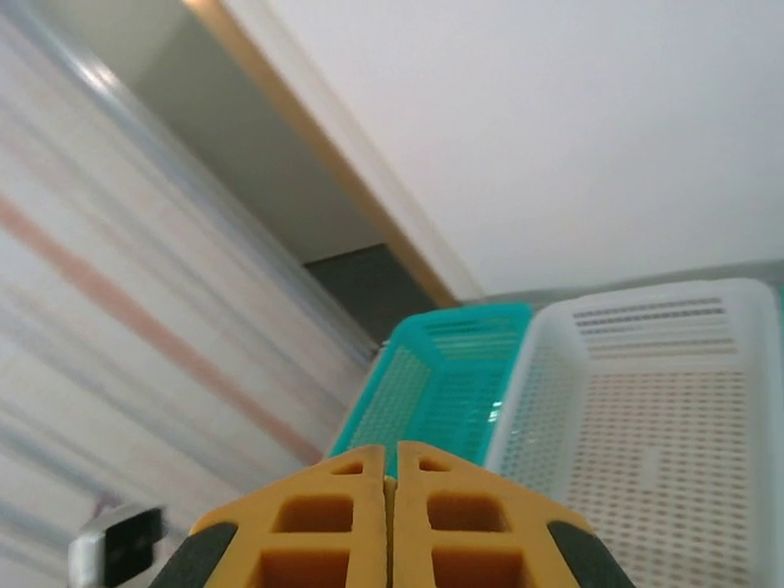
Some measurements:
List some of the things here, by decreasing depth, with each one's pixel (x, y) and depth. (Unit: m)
teal plastic basket: [441, 379], 0.834 m
striped curtain: [151, 353], 0.773 m
white plastic basket: [655, 415], 0.557 m

